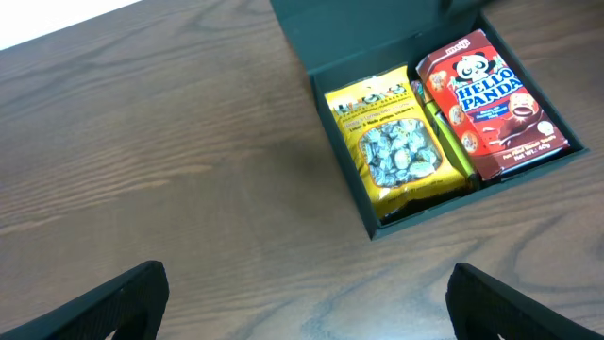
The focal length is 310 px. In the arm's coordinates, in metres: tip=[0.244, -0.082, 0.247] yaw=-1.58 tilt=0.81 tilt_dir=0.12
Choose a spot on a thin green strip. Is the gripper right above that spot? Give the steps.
Thin green strip: at (451, 142)
Going straight down, the gripper lands at: (334, 281)
Gap right in the image ≈ 0.127 m
Gap up in the image ≈ 0.137 m
Image right, in the arm's axes = (cos(yaw), sin(yaw)) = (cos(-1.58), sin(-1.58)) = (-0.009, -1.000)
Image up, in the arm's axes = (-sin(yaw), cos(yaw)) = (1.000, -0.009)
Move = gap right * image right + gap up * image up = 0.127 * (-0.009, -1.000) + 0.137 * (1.000, -0.009) = (0.136, -0.128) m
Goal = tip + move = (0.244, -0.082) + (0.136, -0.128) = (0.380, -0.210) m
Distance to move = sqrt(0.136^2 + (-0.128)^2) = 0.187 m
Lined up (within 0.02 m)? 0.187 >= 0.02, so no
